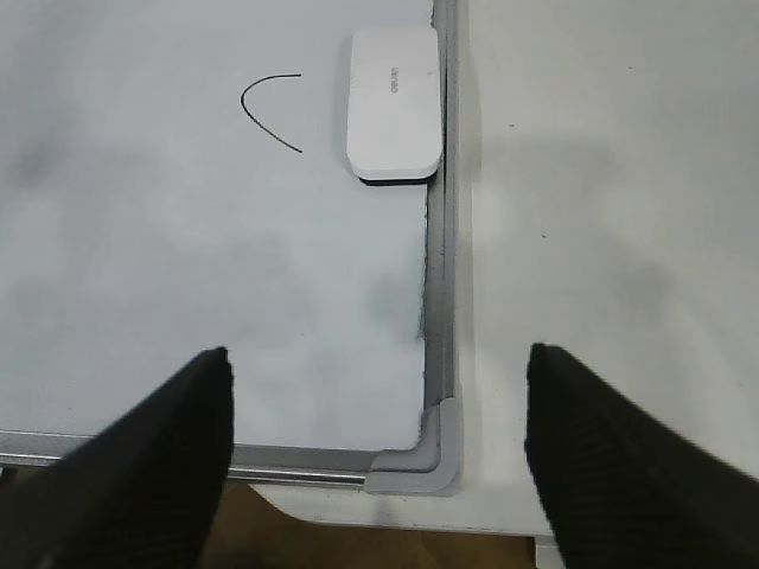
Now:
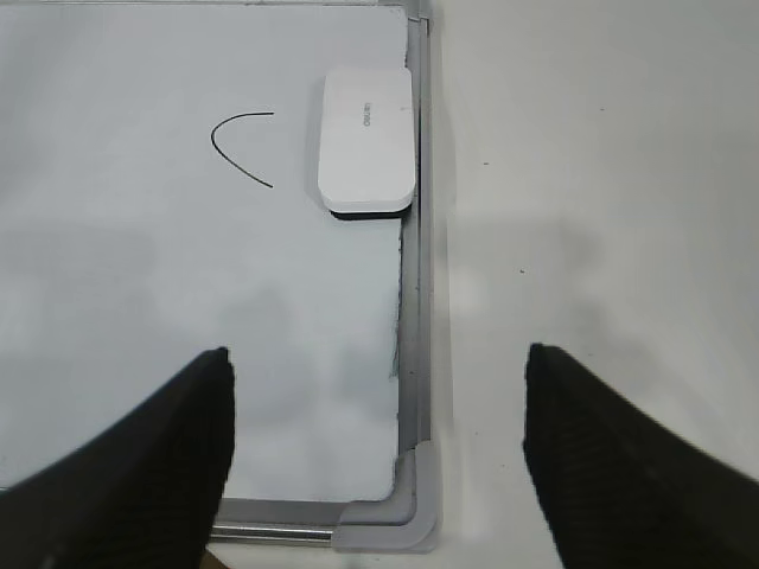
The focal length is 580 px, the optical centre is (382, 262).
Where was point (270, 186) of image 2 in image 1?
[300, 151]
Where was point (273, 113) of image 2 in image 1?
[300, 74]
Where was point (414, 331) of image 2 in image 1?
[439, 294]
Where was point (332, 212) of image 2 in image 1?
[360, 179]
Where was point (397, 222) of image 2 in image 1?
[423, 187]
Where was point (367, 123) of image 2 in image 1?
[394, 90]
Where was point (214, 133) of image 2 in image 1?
[243, 96]
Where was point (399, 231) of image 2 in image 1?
[425, 197]
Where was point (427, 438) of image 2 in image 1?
[451, 395]
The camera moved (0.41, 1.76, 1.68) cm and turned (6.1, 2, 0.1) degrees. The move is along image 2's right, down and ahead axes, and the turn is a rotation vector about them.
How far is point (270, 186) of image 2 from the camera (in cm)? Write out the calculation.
Same point in image 1: (300, 151)
Lens distortion: small
Without the rotation = (300, 151) rotated by (-6.1, -2, -0.1) degrees = (280, 214)
Shift in y = 214 - 186 = 28 px
Pixels from centre = 214 - 262 = -48 px
Depth = (focal length · move down - pixels from centre · move ahead) / shift = (580 · 1.76 - (-48) · 1.68) / 28 = (1020.8 - (-80.64)) / 28 = 1101.44 / 28 = 39.3 cm
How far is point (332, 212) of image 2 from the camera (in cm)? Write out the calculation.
Same point in image 1: (360, 179)
Lens distortion: small
Without the rotation = (360, 179) rotated by (-6.1, -2, -0.1) degrees = (340, 241)
Shift in y = 241 - 212 = 29 px
Pixels from centre = 241 - 262 = -21 px
Depth = (focal length · move down - pixels from centre · move ahead) / shift = (580 · 1.76 - (-21) · 1.68) / 29 = (1020.8 - (-35.28)) / 29 = 1056.08 / 29 = 36.4 cm
